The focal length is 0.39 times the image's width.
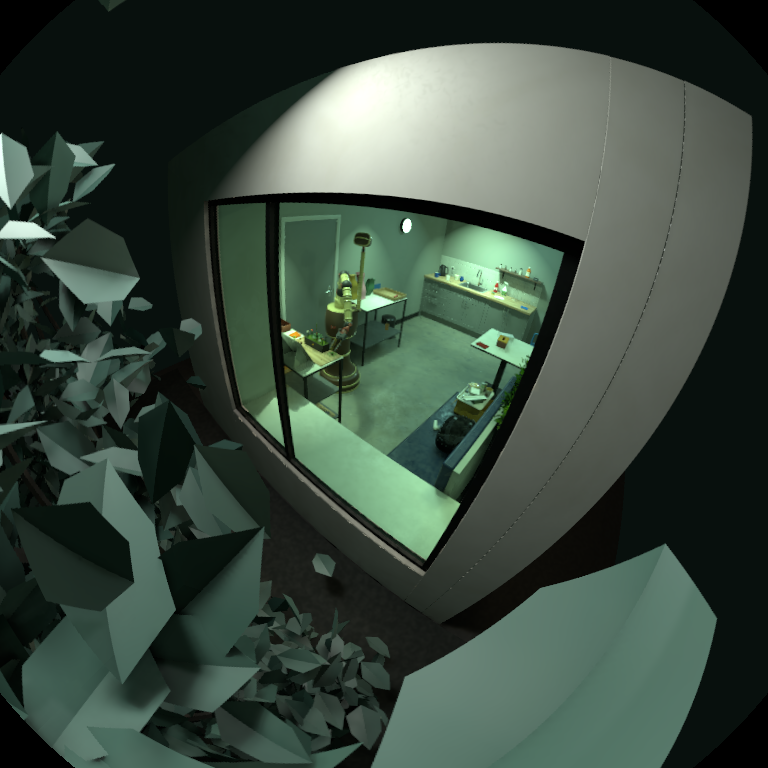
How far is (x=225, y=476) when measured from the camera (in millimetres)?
399

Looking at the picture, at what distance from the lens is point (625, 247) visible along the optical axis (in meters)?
0.393

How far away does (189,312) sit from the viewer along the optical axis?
2226mm

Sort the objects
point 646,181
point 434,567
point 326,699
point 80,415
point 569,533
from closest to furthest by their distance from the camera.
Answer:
point 646,181 → point 80,415 → point 326,699 → point 434,567 → point 569,533

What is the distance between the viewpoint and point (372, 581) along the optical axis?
1.875m

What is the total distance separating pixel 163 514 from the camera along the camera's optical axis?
1.799 feet

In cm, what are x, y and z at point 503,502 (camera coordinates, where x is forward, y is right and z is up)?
(84.4, 38.1, -37.8)

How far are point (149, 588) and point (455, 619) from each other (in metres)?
2.275

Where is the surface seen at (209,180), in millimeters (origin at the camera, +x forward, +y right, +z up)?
(1224, -1009, 1176)

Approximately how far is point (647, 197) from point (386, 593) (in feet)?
8.021

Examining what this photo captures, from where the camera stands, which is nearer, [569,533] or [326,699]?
[326,699]

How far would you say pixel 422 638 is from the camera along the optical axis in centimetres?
152.1

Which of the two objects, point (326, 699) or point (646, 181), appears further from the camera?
point (326, 699)

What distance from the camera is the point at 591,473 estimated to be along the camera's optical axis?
24.16 inches

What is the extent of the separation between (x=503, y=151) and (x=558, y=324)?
0.402 meters

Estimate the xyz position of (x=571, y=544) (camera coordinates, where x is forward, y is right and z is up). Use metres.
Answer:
(2.163, 1.799, -1.540)

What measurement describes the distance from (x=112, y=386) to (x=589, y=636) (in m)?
1.075

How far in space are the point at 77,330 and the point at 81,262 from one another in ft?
2.892

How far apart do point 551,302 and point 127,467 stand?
937mm

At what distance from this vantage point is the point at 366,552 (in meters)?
1.729

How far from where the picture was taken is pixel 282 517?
2.223 metres

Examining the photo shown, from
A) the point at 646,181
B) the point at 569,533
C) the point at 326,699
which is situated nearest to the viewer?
the point at 646,181

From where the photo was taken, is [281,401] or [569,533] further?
[569,533]
